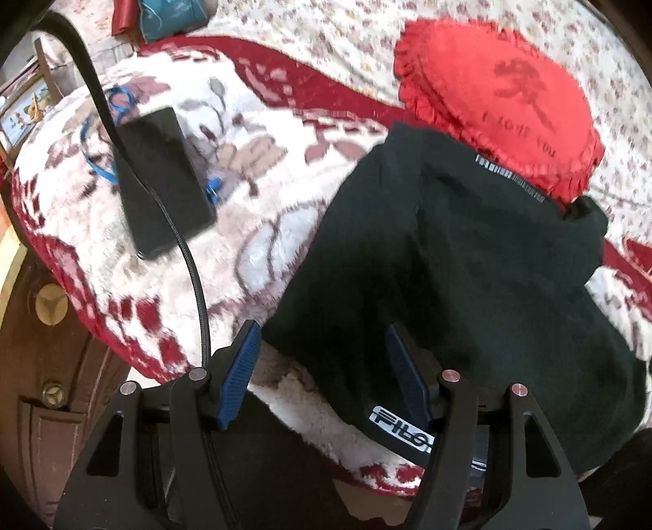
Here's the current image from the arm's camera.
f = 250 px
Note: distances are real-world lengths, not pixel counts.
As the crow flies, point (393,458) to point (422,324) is 0.11 m.
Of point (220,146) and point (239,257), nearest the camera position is point (239,257).
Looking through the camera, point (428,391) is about 0.07 m away.
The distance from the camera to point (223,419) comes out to 0.06 m.
